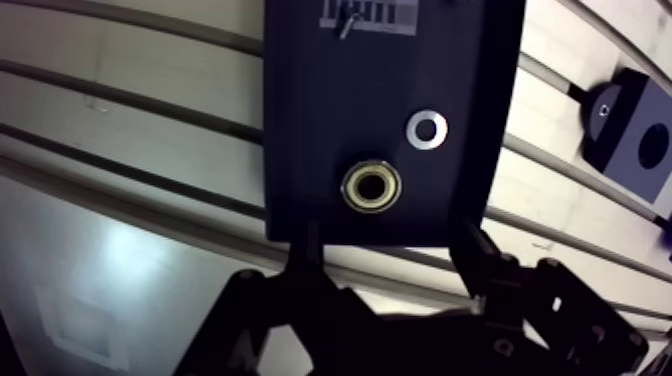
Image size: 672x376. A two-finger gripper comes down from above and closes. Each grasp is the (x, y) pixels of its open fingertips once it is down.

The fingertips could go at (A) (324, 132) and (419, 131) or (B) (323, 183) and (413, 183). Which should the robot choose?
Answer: B

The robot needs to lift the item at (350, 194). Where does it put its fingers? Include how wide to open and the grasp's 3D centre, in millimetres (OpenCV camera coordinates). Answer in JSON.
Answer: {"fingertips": [[325, 195], [415, 169]], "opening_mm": 55, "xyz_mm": [28, -6, 223]}

